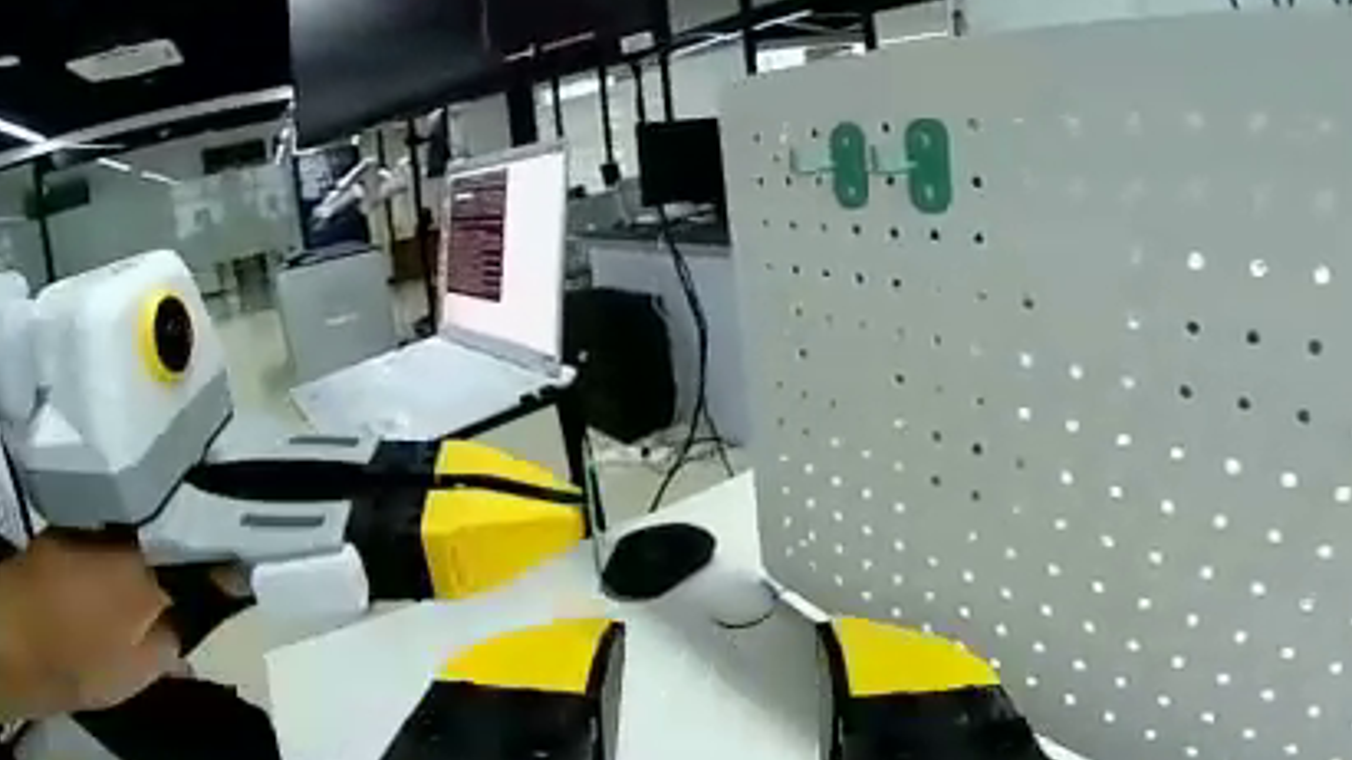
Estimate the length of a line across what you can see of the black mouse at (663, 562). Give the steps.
Real span: about 8.4 cm
Endpoints: (606, 562), (708, 562)
Apparent span = 708 - 606 = 102 px
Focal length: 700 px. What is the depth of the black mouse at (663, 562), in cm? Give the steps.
Depth = focal length * real span / apparent span = 700 * 8.4 / 102 = 57.6 cm
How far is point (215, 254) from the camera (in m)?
4.51
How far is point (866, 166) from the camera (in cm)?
33.9
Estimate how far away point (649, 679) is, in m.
0.42
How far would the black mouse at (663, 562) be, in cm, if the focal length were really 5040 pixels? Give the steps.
Depth = focal length * real span / apparent span = 5040 * 8.4 / 102 = 415.1 cm
